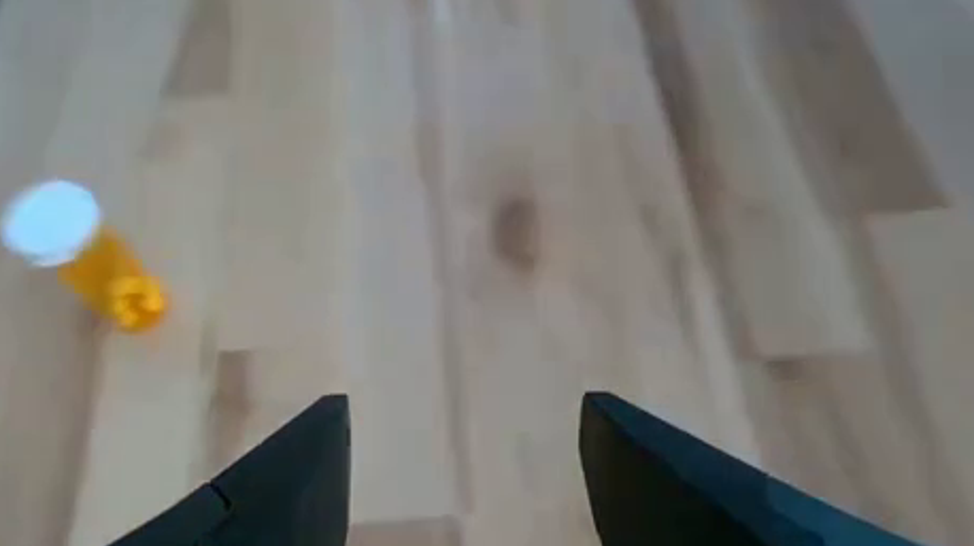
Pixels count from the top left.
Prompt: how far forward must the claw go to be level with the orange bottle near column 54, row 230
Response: 4.1 inches.

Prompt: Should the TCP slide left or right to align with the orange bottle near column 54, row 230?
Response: Left.

